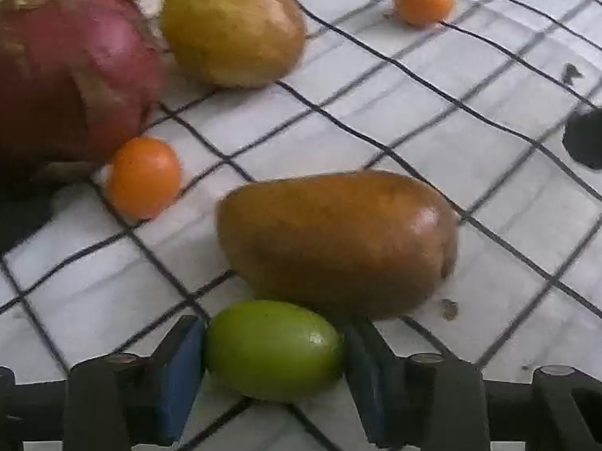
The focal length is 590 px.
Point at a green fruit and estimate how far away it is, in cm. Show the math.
Position in the image: (269, 349)
Endpoints: (269, 400), (278, 303)
Size in pixels = sqrt((278 - 269)**2 + (400 - 303)**2) = 97 px
Real size ~ 2.5 cm
Distance from the camera = focal length * real size / size in pixels = 590 * 2.5 / 97 = 15.2 cm
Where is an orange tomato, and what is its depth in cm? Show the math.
Position in the image: (145, 177)
Endpoints: (134, 218), (156, 139)
Size in pixels = sqrt((156 - 134)**2 + (218 - 139)**2) = 82 px
Real size ~ 2.9 cm
Distance from the camera = focal length * real size / size in pixels = 590 * 2.9 / 82 = 20.9 cm
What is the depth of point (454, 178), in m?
0.218
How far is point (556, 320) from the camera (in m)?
0.176
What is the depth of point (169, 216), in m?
0.214
